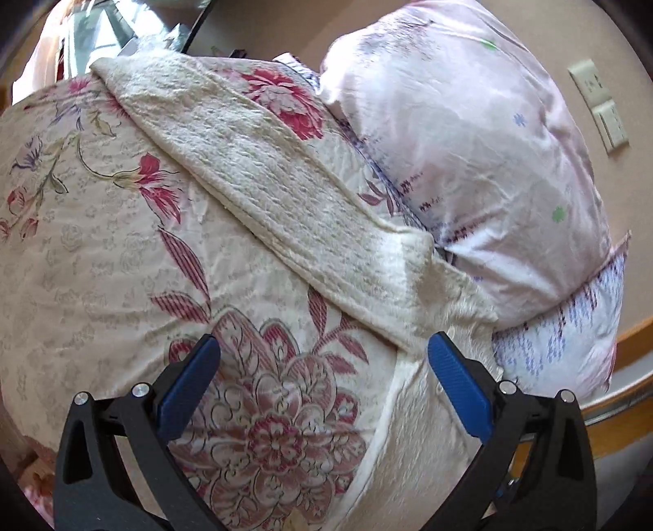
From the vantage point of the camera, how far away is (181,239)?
12.3 cm

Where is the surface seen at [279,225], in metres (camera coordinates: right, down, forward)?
(-0.032, -0.029, 0.173)

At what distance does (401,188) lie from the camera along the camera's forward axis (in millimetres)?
297

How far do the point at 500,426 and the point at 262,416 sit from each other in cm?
11.4

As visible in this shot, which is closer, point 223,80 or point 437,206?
point 223,80

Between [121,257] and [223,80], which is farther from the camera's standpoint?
[223,80]

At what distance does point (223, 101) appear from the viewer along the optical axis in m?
0.169

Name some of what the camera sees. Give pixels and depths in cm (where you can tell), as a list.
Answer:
- pillow [449,143]: 23.0 cm
- flowered bedspread [102,245]

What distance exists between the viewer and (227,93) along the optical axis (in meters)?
0.175

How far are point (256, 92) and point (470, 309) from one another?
393mm

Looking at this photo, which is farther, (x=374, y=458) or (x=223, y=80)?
(x=223, y=80)

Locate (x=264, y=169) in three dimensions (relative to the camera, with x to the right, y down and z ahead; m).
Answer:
(-0.047, -0.075, 0.179)

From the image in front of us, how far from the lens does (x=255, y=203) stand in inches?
6.40

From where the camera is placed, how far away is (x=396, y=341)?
0.196 metres

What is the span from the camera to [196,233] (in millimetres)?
130

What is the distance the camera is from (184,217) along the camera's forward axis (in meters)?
0.127

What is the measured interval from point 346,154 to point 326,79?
4.34 inches

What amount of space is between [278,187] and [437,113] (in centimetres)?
19.4
